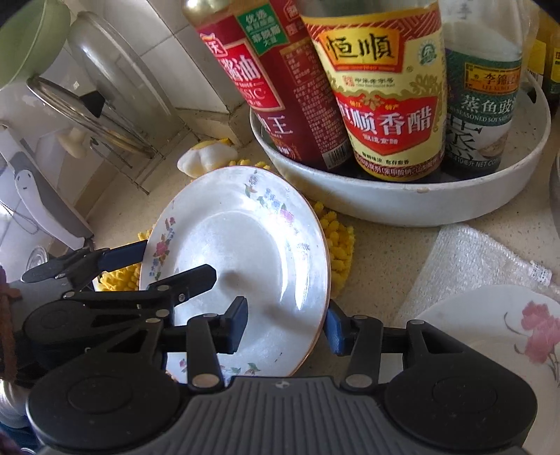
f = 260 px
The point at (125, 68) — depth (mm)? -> It's 218 mm away.
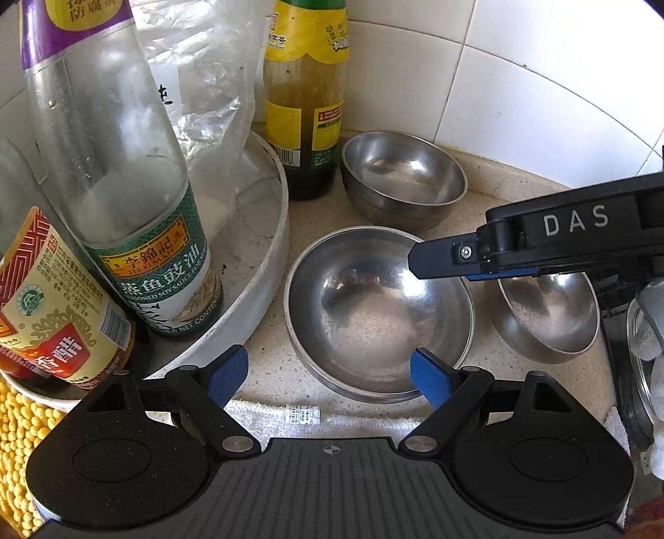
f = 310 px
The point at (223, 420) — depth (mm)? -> It's 68 mm away.
